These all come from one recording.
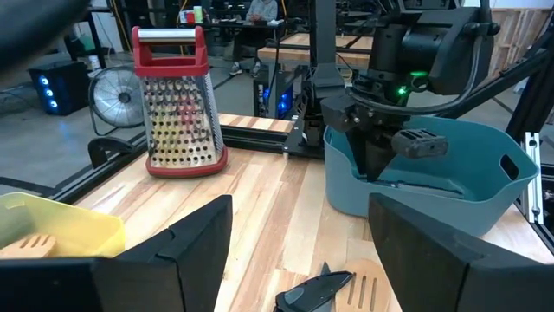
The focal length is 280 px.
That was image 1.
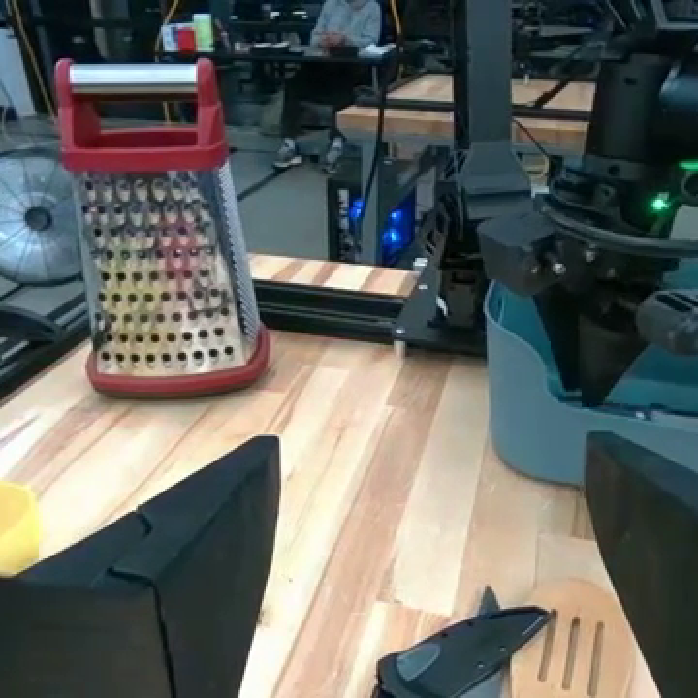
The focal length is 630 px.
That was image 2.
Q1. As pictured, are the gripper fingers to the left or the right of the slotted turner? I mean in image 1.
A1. Left

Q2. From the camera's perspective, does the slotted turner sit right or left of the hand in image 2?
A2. Right

